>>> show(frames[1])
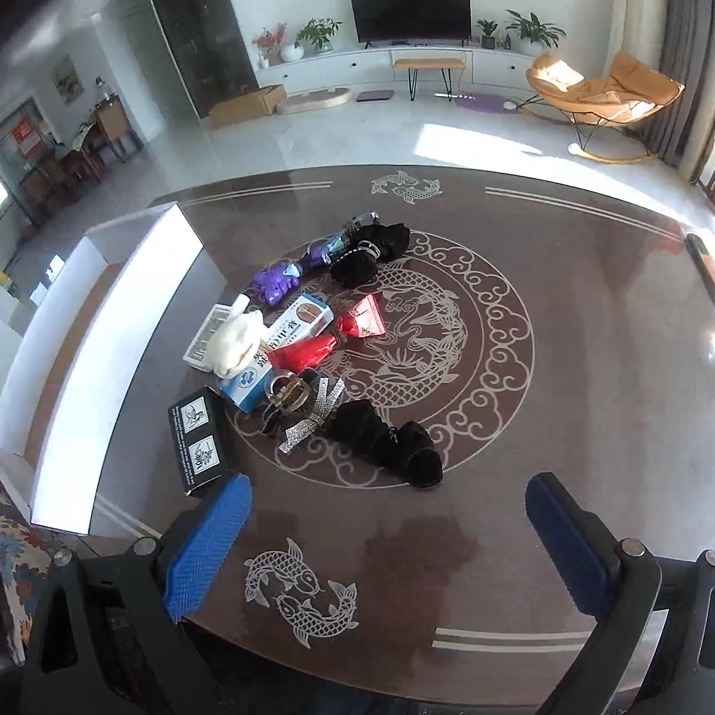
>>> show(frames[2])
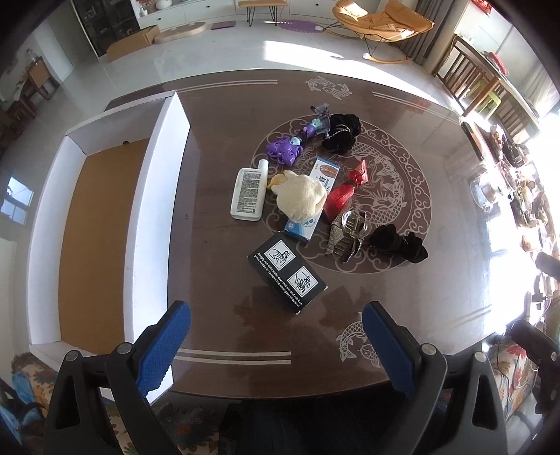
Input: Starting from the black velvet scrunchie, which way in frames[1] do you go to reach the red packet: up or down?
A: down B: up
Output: B: up
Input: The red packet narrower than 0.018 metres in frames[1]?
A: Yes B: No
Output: B: No
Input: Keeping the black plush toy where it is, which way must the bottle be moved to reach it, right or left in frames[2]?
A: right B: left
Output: A: right
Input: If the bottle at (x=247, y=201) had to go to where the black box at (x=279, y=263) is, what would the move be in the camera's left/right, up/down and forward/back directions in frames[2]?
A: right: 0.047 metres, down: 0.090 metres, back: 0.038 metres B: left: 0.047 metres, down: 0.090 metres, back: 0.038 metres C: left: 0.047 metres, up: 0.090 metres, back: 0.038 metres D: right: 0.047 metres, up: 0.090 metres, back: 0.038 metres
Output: A: right: 0.047 metres, down: 0.090 metres, back: 0.038 metres
